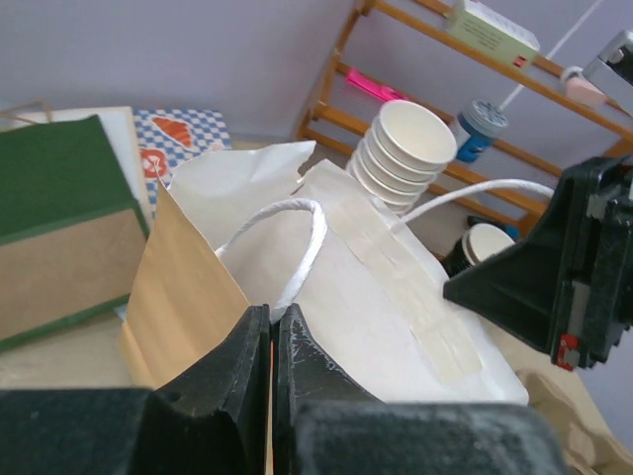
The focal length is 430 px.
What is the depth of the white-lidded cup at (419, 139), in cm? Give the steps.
Physical size: about 8.7 cm
Edges: (378, 112), (451, 161)
Size in pixels = sqrt((451 - 378)^2 + (161 - 112)^2) = 88 px
Depth = focal length * physical size / size in pixels = 430 * 8.7 / 88 = 42.5 cm
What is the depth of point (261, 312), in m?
0.132
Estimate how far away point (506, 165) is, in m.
0.710
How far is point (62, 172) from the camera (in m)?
0.507
